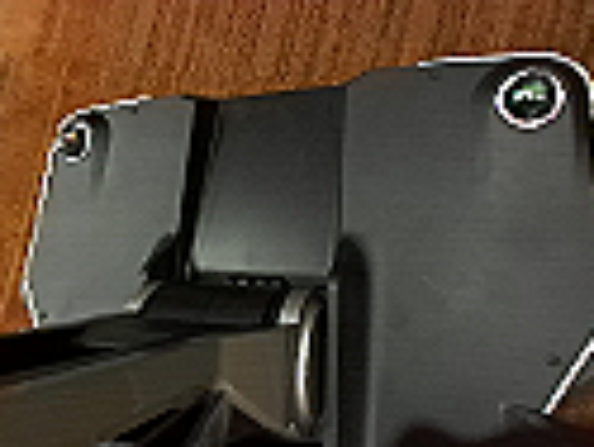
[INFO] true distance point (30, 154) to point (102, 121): 53 centimetres
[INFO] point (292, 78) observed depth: 77 centimetres
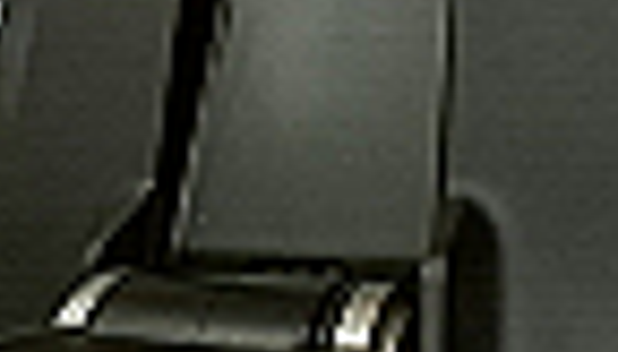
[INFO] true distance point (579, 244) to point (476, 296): 6 centimetres
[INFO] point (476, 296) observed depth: 40 centimetres
